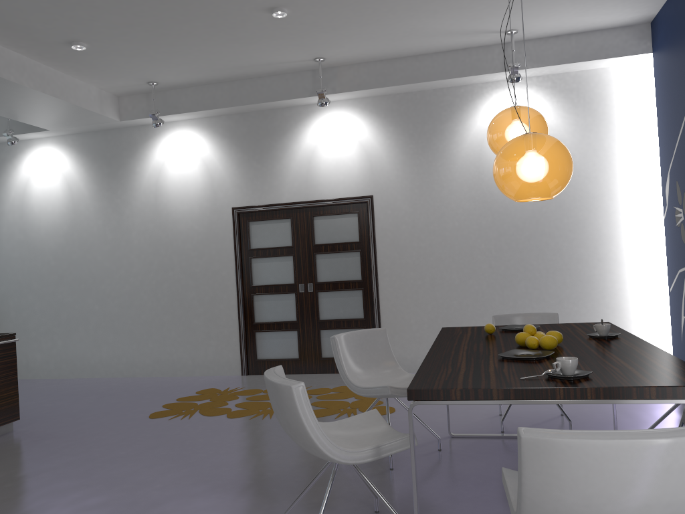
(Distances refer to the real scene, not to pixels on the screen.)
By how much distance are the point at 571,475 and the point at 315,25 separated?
485cm

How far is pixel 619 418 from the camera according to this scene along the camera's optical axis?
14.6ft

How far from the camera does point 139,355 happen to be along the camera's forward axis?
7574mm

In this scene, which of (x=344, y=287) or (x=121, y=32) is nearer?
(x=121, y=32)

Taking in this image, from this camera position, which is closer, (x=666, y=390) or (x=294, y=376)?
(x=666, y=390)

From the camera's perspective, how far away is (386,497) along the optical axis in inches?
127

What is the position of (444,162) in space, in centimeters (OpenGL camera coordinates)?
(115, 107, -669)

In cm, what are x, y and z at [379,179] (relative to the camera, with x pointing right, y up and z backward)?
(43, 89, -685)

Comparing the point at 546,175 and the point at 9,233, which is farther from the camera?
the point at 9,233

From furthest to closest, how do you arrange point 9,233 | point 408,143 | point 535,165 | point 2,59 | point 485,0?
point 9,233
point 408,143
point 2,59
point 485,0
point 535,165

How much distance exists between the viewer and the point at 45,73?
6.07m

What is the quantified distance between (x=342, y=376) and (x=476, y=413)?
4.87 feet

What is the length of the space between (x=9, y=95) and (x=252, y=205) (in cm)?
277

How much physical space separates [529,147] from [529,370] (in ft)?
3.19

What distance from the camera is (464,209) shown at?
6.63m

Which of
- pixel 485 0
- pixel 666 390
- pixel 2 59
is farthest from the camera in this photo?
pixel 2 59

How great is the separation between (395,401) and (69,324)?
4.75 metres

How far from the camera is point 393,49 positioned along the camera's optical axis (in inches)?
246

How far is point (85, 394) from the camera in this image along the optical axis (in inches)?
262

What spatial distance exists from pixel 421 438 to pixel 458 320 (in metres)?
2.57

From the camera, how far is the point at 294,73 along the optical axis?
677 cm

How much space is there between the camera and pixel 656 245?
6.18m

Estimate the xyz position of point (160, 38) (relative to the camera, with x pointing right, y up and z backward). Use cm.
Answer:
(-171, 205, -557)
